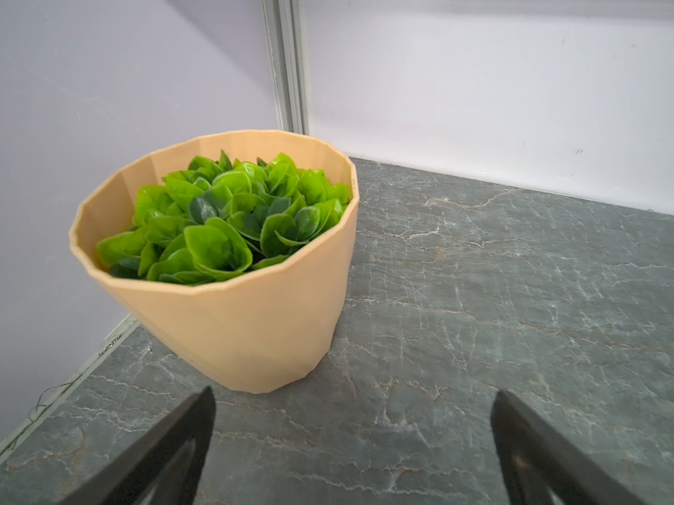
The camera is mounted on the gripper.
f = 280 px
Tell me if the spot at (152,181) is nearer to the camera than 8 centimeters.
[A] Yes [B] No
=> B
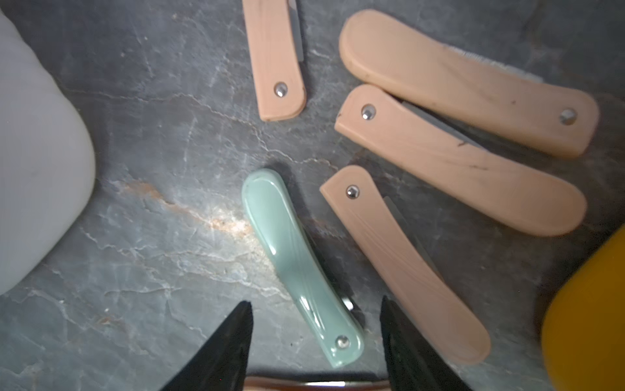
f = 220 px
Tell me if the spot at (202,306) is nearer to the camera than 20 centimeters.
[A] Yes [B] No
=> A
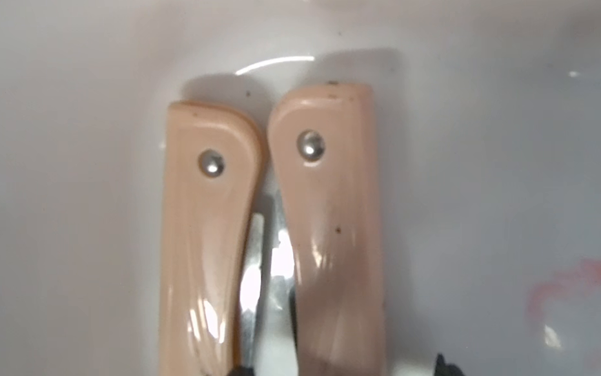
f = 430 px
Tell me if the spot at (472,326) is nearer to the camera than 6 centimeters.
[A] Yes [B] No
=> B
